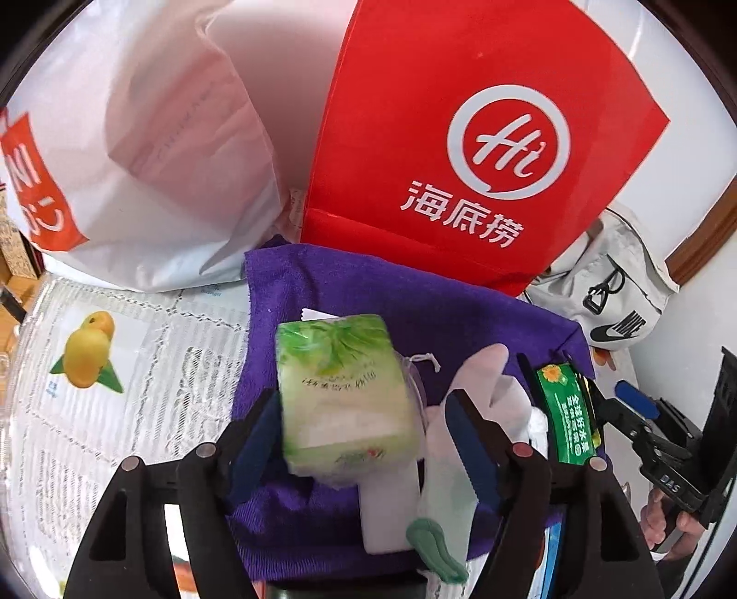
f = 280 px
(1) If I drew a straight line from the red bag at [460, 138] to the green leaf-printed tissue pack at [343, 392], how long would it be? I need it in millimeters. Digits only.
Solution: 155
(2) If I drew a straight line from the point at [185, 337] to the point at [241, 156], how long would it be? I need it in millimeters. Digits only.
Solution: 127
(3) If I drew a straight line from the point at [456, 125] to the point at [388, 156], how long would it be? I need it in millimeters. Digits only.
Solution: 48
(4) If I drew a straight line from the point at [516, 218] to the point at [384, 404], how long would it be? I need it in millimeters. Digits only.
Solution: 167
(5) Please tell me the depth of the green leaf-printed tissue pack at [343, 392] as seen from the camera. I need it in millimeters. Digits only.
Solution: 117
